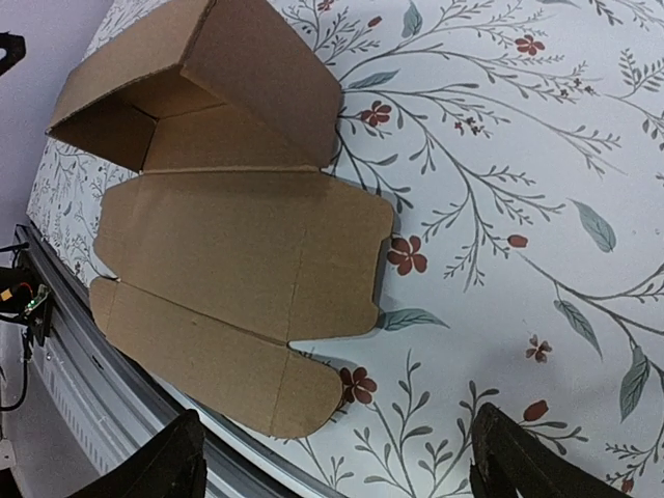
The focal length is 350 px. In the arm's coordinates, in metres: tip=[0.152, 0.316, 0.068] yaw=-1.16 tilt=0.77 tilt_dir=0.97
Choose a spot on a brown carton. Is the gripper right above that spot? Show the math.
Brown carton: pixel (241, 251)
Going straight down, the gripper lands at: (399, 389)
Error right in the image ≈ -0.085 m
Error up in the image ≈ 0.070 m
Image right, in the arm's axes = (cos(yaw), sin(yaw)) = (cos(-1.16), sin(-1.16)) = (0.399, -0.917)
Image up, in the arm's axes = (-sin(yaw), cos(yaw)) = (0.917, 0.399)
Move = error right × image right + error up × image up = -0.085 × (0.399, -0.917) + 0.070 × (0.917, 0.399) = (0.030, 0.106) m
Goal = tip + move = (0.152, 0.316) + (0.030, 0.106) = (0.182, 0.422) m
Distance to move = √(0.030² + 0.106²) = 0.110 m
Lined up (within 0.02 m)? 0.110 ≥ 0.02, so no
